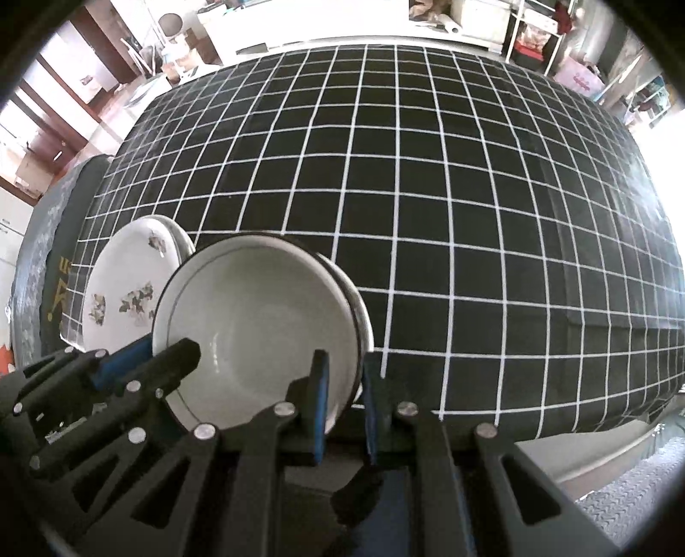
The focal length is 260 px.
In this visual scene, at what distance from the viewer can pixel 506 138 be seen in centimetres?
23.3

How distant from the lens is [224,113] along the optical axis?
29.7cm

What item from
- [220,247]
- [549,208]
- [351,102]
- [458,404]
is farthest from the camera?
[351,102]

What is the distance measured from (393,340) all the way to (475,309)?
73 mm

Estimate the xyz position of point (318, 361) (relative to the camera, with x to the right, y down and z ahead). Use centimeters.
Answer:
(-1.1, 3.0, 10.8)

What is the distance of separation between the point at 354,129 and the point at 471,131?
139 mm

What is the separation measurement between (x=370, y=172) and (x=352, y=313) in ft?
0.56

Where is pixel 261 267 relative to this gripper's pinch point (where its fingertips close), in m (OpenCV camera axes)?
(-0.049, -0.050, 0.019)

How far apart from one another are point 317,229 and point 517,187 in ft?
0.71

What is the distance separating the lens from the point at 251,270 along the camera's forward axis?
0.15 metres

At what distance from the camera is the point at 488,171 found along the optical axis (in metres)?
0.23

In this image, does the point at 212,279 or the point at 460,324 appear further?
the point at 460,324

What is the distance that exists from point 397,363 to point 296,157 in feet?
0.74

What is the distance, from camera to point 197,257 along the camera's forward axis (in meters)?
0.14

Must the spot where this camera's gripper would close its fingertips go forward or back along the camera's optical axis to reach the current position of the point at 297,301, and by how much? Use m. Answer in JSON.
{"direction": "forward", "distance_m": 0.022}

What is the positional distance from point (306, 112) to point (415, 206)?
190 mm

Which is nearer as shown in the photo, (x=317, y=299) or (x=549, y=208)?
(x=317, y=299)

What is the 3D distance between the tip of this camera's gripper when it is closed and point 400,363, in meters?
0.08

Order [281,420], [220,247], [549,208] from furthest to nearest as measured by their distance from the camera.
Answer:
[549,208]
[220,247]
[281,420]

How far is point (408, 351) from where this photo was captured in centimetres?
19.5

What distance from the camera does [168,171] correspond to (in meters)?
0.28

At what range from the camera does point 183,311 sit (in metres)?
0.14

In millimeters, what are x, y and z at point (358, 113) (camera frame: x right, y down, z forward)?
(18, -211, 261)

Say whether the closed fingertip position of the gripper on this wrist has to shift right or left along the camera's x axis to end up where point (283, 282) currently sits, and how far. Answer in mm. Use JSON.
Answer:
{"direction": "left", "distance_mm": 36}

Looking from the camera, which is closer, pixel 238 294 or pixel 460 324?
pixel 238 294

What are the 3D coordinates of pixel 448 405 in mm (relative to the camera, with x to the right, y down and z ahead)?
(82, 90, 180)

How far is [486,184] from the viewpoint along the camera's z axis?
0.727ft
